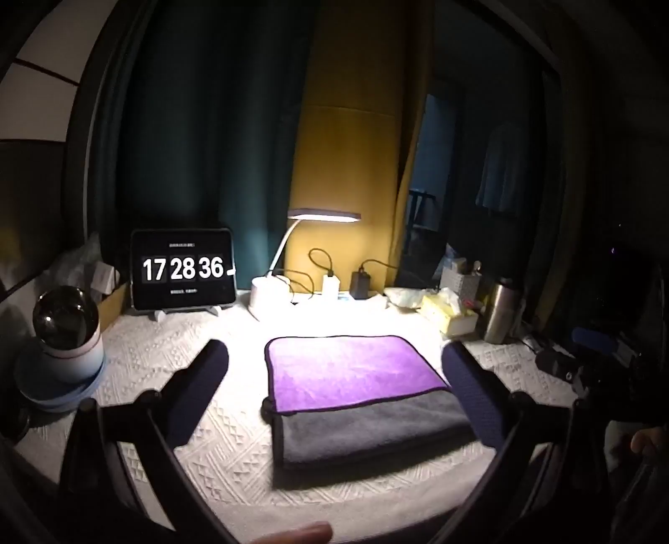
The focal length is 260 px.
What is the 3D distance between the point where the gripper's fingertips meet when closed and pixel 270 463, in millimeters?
217

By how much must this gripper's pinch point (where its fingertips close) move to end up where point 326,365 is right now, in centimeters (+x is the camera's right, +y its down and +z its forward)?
(-1.2, 13.6, 31.1)

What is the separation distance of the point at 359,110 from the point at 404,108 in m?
0.125

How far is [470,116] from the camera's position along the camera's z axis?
3.134ft

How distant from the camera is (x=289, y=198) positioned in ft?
2.026

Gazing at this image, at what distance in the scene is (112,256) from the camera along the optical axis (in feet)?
1.489

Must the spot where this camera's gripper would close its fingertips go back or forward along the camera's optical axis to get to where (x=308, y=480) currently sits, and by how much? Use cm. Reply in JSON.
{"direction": "forward", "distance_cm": 7.8}

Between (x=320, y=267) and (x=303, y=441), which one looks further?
(x=320, y=267)

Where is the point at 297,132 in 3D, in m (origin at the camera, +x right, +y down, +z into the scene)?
(-0.087, -0.340, 0.562)

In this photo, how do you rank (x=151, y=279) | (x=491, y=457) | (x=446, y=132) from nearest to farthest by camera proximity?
(x=491, y=457) < (x=151, y=279) < (x=446, y=132)

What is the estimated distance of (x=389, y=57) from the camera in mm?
513

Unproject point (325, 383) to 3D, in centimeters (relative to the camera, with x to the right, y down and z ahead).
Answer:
(-1.1, 18.3, 38.6)

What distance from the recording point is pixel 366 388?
38.1 centimetres

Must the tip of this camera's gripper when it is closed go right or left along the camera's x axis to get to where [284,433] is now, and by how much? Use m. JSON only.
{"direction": "left", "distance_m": 0.057}

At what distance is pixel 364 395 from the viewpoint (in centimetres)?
36.4

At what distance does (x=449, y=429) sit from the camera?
10.68 inches

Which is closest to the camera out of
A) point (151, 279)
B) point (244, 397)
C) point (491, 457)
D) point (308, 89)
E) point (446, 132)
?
point (491, 457)

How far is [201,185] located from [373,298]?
0.554 meters

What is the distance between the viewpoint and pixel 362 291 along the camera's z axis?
66.3 centimetres

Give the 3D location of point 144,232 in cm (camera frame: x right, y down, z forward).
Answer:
(-44.3, -9.0, 47.8)

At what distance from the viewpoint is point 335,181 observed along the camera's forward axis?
0.603 metres

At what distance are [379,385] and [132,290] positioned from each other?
536 millimetres

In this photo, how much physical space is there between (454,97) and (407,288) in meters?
0.959

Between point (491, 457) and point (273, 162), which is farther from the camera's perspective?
point (273, 162)

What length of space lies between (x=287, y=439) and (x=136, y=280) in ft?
1.515

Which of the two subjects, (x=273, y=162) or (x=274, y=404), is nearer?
(x=274, y=404)

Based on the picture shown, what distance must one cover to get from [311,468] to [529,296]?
133.2cm
